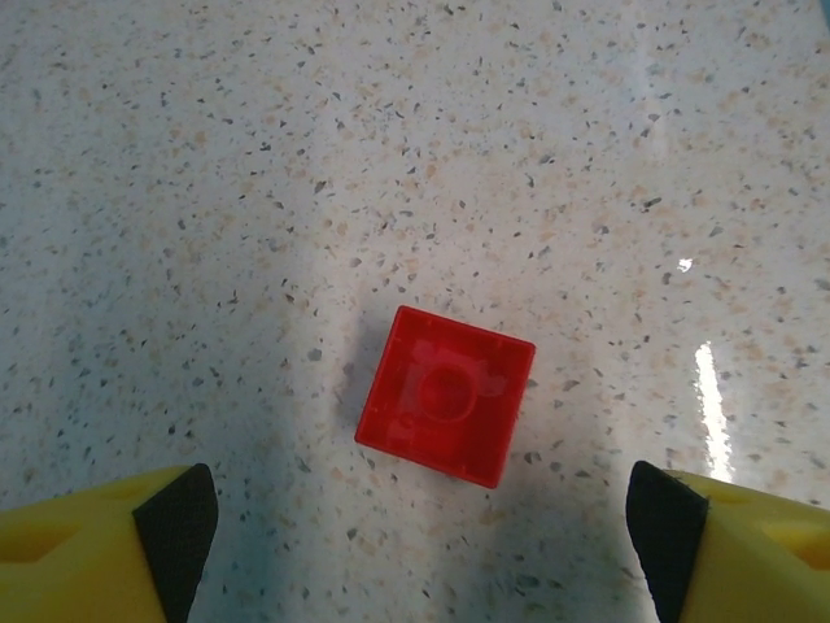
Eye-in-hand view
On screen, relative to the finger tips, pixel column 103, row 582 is lower.
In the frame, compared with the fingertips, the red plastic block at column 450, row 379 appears higher.
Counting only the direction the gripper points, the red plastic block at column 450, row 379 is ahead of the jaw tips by 0.024 metres.
